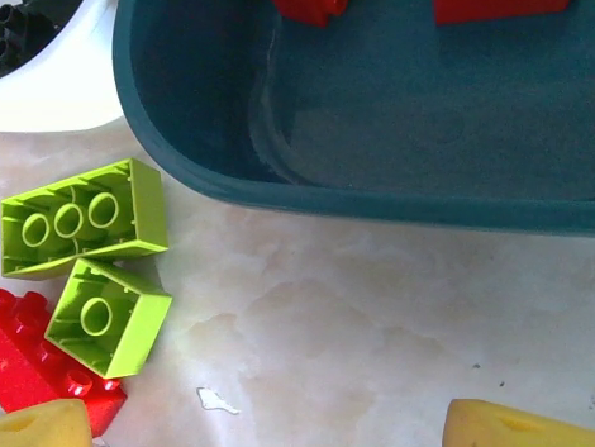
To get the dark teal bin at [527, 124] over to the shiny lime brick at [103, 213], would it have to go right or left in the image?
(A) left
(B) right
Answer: A
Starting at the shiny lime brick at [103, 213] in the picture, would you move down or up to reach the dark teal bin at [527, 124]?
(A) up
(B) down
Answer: A
